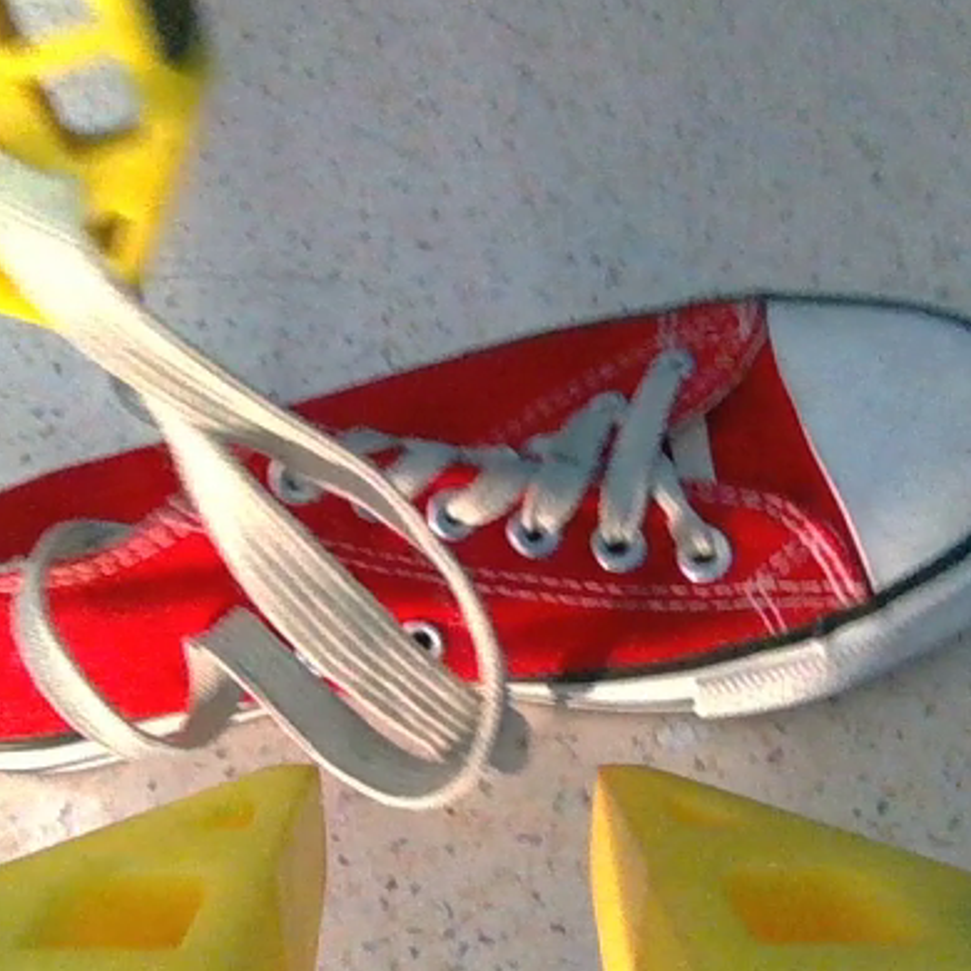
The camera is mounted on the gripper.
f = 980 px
<question>If you cropped inward from the left edge of this photo, which would be cut off first, the red shoe at pixel (713, 506) or the white toe cap at pixel (922, 412)?
a) the white toe cap b) the red shoe</question>
<answer>b</answer>
<question>Would you be wrong to say the white toe cap at pixel (922, 412) is in neither the centre nor the left of the picture?
a) yes b) no</question>
<answer>b</answer>
<question>Sorting detections by x descending, would the red shoe at pixel (713, 506) come after or before an object sitting exactly at the image centre?
a) after b) before</question>
<answer>b</answer>
